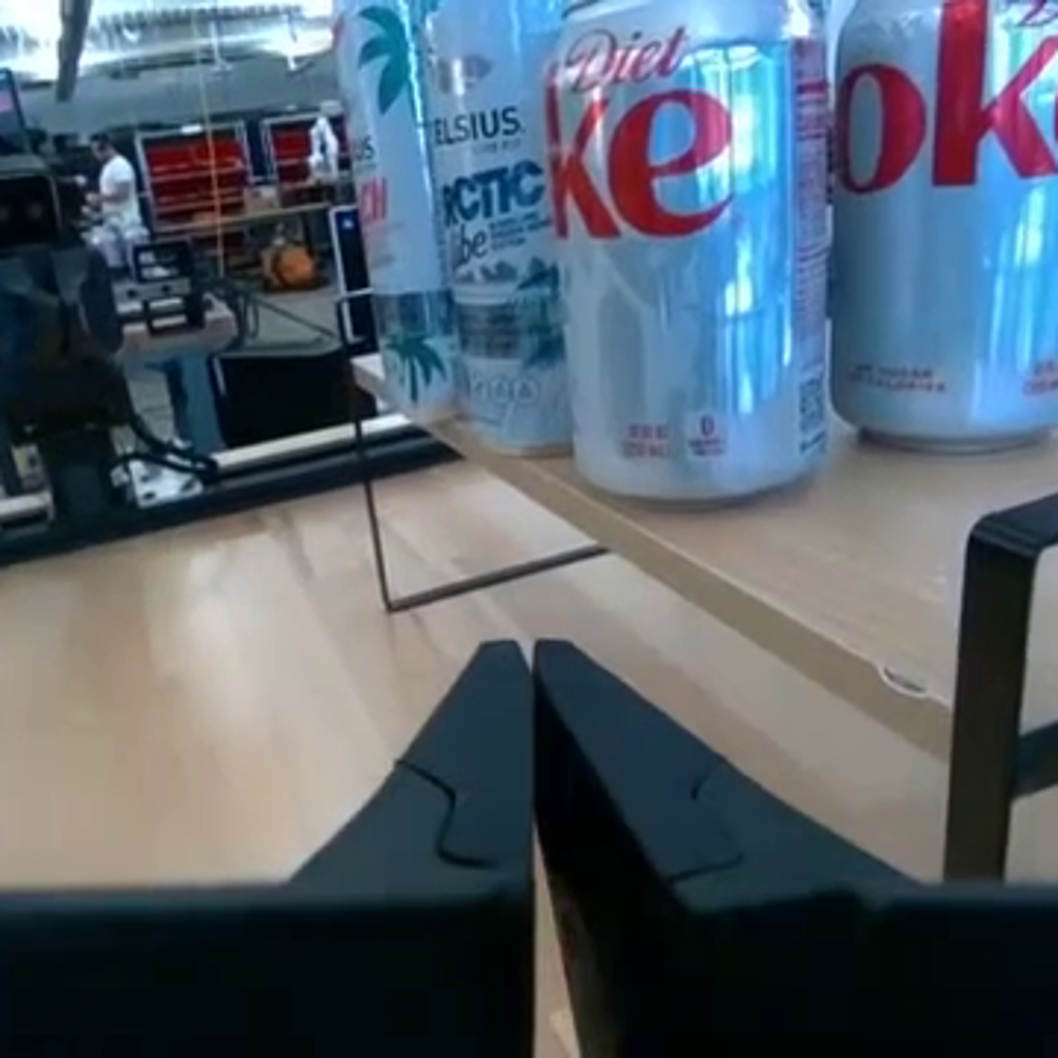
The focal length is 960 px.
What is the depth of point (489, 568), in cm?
58.6
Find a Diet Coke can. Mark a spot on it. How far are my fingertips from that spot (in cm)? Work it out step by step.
Where the fingertips would meet: pixel (521, 688), depth ≈ 10.9 cm
Diet Coke can: pixel (689, 86), depth ≈ 20.4 cm
Ahead = object depth - fingertip depth = 20.4 - 10.9 = 9.5 cm
Right of the fingertips ≈ 4.6 cm
Down from the fingertips ≈ -11.3 cm
Total distance = √(ahead² + right² + down²) = √(9.5² + 4.6² + (-11.3)²) = 15.5 cm
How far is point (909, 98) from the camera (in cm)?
21.6
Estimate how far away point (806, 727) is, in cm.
39.3
